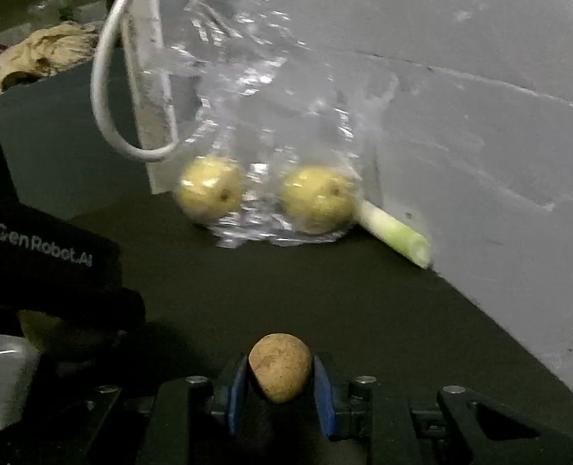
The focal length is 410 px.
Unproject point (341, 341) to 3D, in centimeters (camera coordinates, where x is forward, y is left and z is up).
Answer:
(23.6, -3.2, -6.4)

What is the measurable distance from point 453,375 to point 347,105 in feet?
0.711

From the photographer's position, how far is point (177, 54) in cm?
36.6

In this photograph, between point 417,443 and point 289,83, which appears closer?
point 417,443

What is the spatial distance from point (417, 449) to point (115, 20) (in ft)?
1.782

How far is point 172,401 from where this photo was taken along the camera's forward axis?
8.2 cm

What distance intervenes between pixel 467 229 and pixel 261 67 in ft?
0.614

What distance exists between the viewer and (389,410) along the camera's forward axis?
0.080 metres

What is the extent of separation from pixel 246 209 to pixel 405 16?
19.4 cm

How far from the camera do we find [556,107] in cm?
16.3

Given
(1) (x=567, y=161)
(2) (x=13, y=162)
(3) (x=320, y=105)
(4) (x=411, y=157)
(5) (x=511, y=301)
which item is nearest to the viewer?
(1) (x=567, y=161)

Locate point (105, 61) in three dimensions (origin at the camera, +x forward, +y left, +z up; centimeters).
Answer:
(45.4, 22.7, 22.2)

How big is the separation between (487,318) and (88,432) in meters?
0.242

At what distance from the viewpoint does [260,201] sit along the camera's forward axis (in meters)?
0.330

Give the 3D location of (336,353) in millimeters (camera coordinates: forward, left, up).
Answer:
(227, -29, -69)

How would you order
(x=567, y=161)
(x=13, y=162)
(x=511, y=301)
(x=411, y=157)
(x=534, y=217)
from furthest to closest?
(x=13, y=162)
(x=411, y=157)
(x=511, y=301)
(x=534, y=217)
(x=567, y=161)

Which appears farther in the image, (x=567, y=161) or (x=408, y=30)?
(x=408, y=30)

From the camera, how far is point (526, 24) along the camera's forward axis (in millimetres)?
161

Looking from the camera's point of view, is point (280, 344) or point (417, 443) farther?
point (280, 344)

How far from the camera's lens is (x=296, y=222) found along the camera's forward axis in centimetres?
32.1

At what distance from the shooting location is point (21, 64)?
40.20 inches

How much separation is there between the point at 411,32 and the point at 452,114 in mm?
63

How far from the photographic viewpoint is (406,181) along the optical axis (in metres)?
0.297
